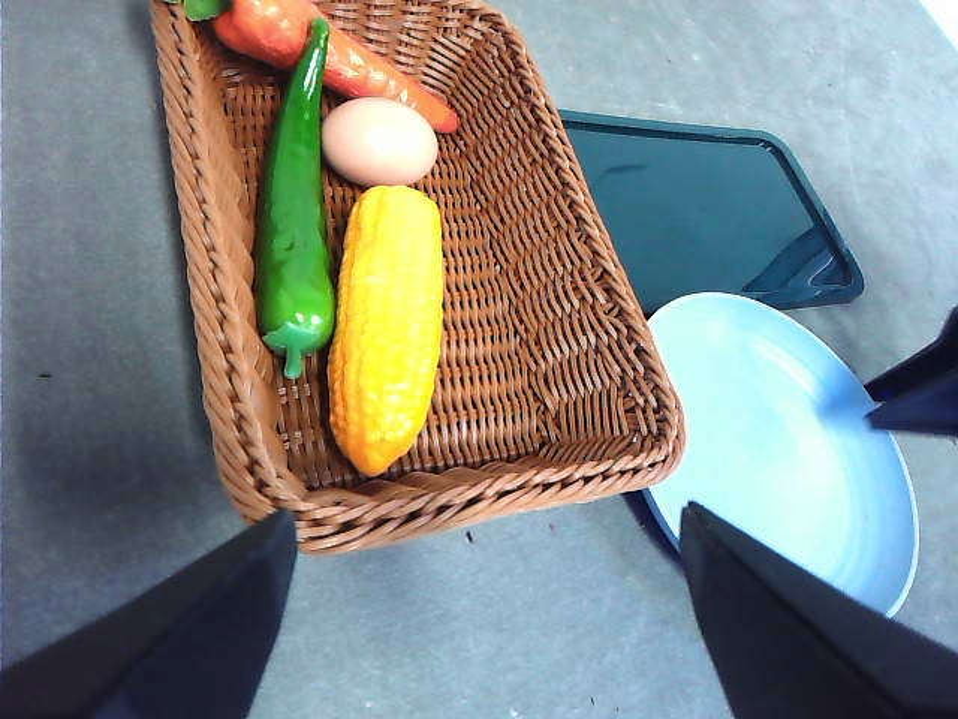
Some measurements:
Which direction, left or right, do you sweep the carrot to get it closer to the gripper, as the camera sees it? Right
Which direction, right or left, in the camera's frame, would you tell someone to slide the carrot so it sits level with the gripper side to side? Right
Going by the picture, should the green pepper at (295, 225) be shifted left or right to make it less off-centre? Right
